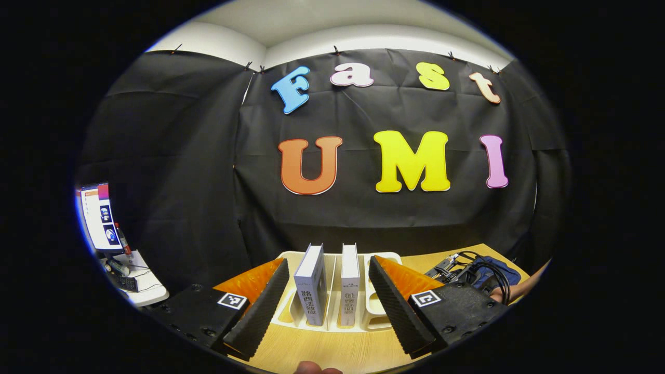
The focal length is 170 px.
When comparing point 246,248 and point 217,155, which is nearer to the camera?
point 217,155

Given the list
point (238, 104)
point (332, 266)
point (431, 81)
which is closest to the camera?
point (332, 266)

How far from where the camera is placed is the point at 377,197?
0.631 m

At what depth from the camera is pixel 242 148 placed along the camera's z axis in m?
0.702

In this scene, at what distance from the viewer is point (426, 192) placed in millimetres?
576

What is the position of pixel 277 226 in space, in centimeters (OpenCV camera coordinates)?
(-24.9, 19.4, 71.4)

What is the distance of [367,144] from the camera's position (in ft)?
2.060

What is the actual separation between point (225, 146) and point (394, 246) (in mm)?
943

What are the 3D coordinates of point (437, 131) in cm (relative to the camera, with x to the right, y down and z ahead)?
(44.1, -27.4, 54.2)

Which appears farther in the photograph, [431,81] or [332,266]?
[431,81]

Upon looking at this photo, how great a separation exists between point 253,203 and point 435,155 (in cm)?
84.3

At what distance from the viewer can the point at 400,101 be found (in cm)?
58.5

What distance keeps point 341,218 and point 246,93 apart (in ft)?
3.085

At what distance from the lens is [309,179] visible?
680mm

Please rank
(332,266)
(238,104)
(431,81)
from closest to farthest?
(332,266)
(431,81)
(238,104)

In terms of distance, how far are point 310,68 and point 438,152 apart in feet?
2.612

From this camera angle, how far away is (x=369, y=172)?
2.079ft

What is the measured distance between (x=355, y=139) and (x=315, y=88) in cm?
36.6

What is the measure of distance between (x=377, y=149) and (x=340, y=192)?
25.2 cm

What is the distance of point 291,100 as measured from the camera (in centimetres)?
68.3

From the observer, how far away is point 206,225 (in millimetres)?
569

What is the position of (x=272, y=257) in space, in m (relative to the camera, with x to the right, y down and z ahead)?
(-0.310, 0.409, 0.755)
